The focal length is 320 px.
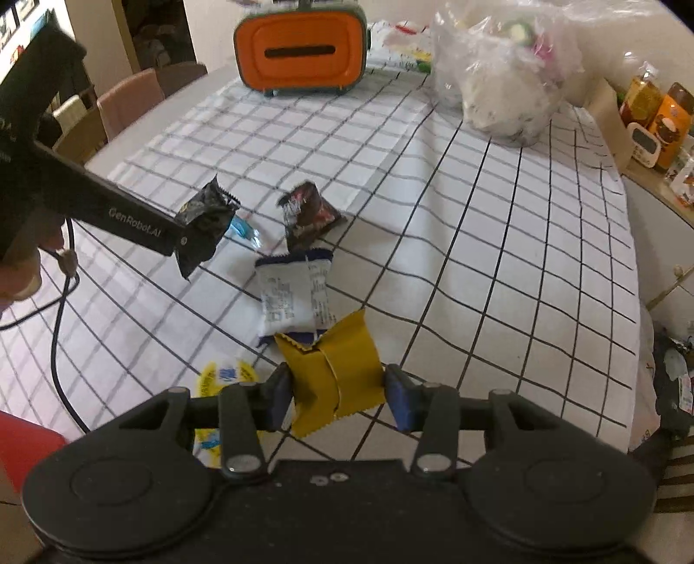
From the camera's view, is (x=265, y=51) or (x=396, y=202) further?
(x=265, y=51)

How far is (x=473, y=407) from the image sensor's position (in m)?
0.083

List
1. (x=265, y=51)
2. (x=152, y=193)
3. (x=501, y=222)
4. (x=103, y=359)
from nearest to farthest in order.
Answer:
1. (x=103, y=359)
2. (x=501, y=222)
3. (x=152, y=193)
4. (x=265, y=51)

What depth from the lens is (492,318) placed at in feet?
0.804

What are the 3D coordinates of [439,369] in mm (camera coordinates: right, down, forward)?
(73, 54, 224)

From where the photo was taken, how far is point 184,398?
8.0cm

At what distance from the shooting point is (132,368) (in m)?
0.225

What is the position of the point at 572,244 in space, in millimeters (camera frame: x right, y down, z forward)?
(255, -55, 285)

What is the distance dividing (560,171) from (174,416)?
1.616 ft

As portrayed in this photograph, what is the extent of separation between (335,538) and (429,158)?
1.232 feet

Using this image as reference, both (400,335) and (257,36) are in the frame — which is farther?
(257,36)

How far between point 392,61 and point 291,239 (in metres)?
0.473

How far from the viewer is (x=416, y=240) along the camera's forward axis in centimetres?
27.8

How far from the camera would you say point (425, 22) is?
55.5 cm

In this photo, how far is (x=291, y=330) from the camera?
22.8 centimetres

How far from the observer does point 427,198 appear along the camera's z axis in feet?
0.997

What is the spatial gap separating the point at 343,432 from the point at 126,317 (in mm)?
215

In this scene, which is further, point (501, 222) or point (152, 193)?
point (152, 193)

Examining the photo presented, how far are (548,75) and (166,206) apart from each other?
1.603 ft

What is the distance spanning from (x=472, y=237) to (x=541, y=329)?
108 mm

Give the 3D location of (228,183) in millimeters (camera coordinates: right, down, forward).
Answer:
(-124, -123, 328)

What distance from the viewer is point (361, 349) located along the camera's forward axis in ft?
0.441

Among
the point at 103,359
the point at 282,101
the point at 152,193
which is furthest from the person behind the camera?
the point at 282,101
